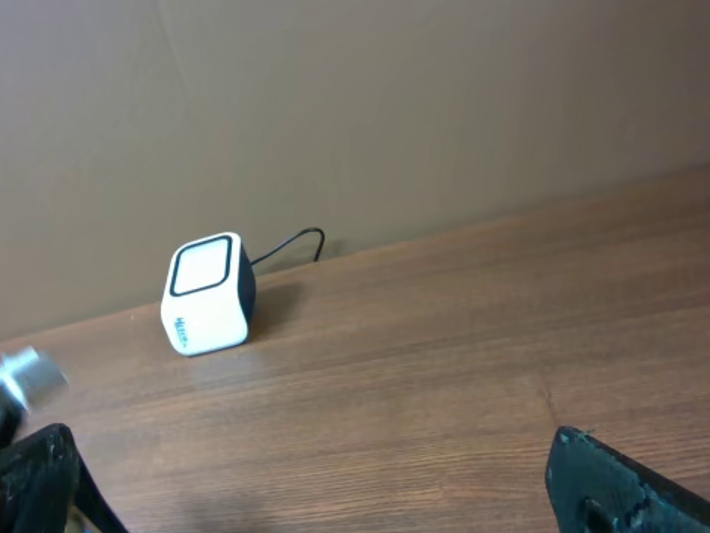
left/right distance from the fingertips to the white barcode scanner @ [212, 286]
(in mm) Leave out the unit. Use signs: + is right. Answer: -108
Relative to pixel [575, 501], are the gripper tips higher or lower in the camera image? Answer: higher
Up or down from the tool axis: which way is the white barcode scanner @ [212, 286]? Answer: down
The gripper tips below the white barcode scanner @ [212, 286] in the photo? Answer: yes
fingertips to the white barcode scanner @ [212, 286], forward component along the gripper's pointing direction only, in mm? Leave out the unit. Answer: 386
